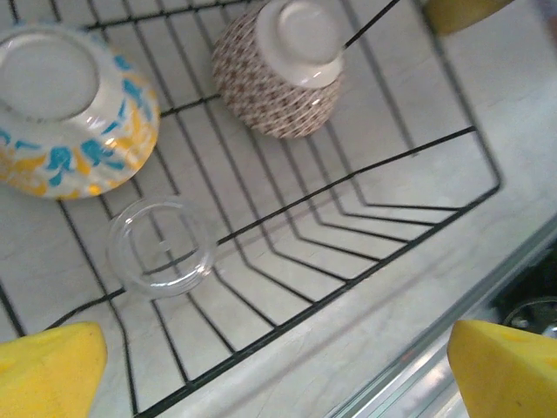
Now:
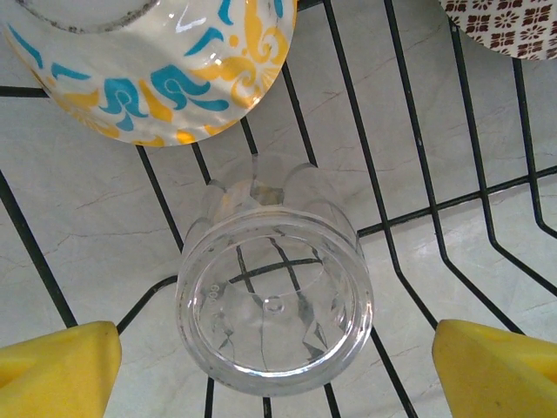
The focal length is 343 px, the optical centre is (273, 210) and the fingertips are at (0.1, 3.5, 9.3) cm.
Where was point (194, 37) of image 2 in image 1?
[105, 125]
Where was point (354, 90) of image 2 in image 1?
[201, 161]
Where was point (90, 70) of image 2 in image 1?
[43, 143]
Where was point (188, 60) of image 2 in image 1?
[102, 137]
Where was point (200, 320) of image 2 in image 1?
[126, 263]
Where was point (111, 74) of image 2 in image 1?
[56, 144]
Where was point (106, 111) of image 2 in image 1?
[46, 168]
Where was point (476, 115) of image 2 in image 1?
[273, 171]
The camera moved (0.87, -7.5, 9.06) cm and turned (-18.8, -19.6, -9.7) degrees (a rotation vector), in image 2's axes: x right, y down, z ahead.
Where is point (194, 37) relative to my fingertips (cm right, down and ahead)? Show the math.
Match in image 1: (105, 125)
Lens distortion: small
Corrected for the turn = (105, 125) rotated by (18.8, 19.6, 9.7) degrees = (247, -15)
Shift in x = 247 − 194 = 53 px
Pixels from centre = 247 − 273 = -26 px
Depth = (focal length × move right − pixels from centre × move ahead) ÷ shift = (343 × 0.87 − (-26) × 9.06) ÷ 53 = (298.41 − (-235.56)) ÷ 53 = 533.97 ÷ 53 = 10.1 cm
Right of the camera = (x − centre x) × depth ÷ focal length = (194 − 273) × 10.1 ÷ 343 = -2.3 cm
Down from the camera = (y − centre y) × depth ÷ focal length = (37 − 210) × 10.1 ÷ 343 = -5.1 cm
Offset = (right, down, depth) − fingertips = (-2.3, -5.1, 10.1) − (0.1, 3.5, 9.3) = (-2.4, -8.6, 0.8) cm
Is that point where the fingertips would close? no
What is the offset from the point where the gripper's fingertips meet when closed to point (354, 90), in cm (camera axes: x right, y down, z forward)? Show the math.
Match in image 1: (201, 161)
Lens distortion: small
Corrected for the turn = (201, 161) rotated by (18.8, 19.6, 9.7) degrees = (340, 34)
Shift in y = 34 − 90 = -56 px
Pixels from centre = 34 − 210 = -176 px
Depth = (focal length × move down − pixels from centre × move ahead) ÷ shift = (343 × (-7.5) − (-176) × 9.06) ÷ (-56) = (-2572.5 − (-1594.56)) ÷ (-56) = -977.94 ÷ (-56) = 17.5 cm
Right of the camera = (x − centre x) × depth ÷ focal length = (354 − 273) × 17.5 ÷ 343 = 4.1 cm
Down from the camera = (y − centre y) × depth ÷ focal length = (90 − 210) × 17.5 ÷ 343 = -6.1 cm
Offset = (right, down, depth) − fingertips = (4.1, -6.1, 17.5) − (0.1, 3.5, 9.3) = (4.0, -9.6, 8.2) cm
Is that point where the fingertips would close? no
